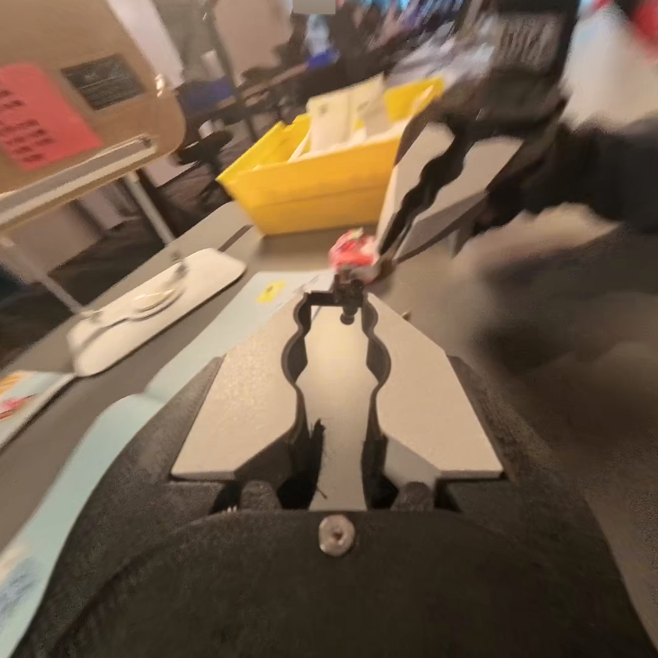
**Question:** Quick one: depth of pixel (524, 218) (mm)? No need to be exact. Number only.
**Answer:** 316

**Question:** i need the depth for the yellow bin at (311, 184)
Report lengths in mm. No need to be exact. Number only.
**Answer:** 387

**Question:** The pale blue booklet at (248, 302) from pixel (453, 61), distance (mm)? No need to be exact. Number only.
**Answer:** 1315

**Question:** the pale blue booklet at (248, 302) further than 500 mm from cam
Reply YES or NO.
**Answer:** NO.

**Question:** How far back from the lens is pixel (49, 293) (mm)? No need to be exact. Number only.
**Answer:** 2805

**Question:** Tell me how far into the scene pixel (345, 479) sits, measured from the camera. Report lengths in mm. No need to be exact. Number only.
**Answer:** 184

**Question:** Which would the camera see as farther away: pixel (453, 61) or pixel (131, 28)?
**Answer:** pixel (131, 28)

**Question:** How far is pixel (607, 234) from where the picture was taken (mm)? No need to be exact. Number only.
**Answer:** 261

